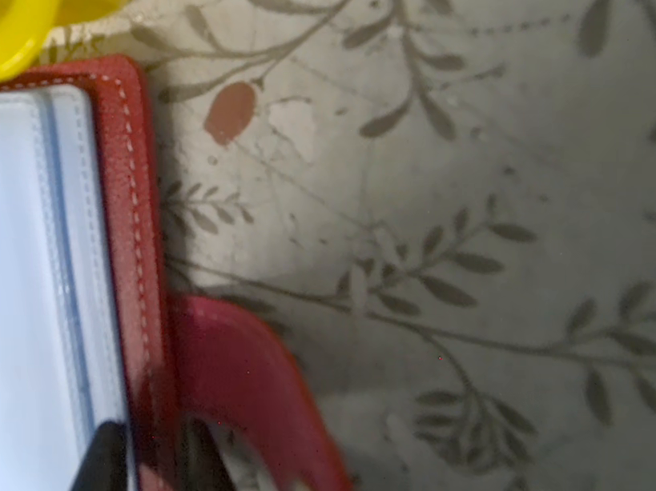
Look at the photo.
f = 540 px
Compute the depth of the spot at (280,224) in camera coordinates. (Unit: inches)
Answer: ~3.7 in
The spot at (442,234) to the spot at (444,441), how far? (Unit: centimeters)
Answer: ~3.1 cm
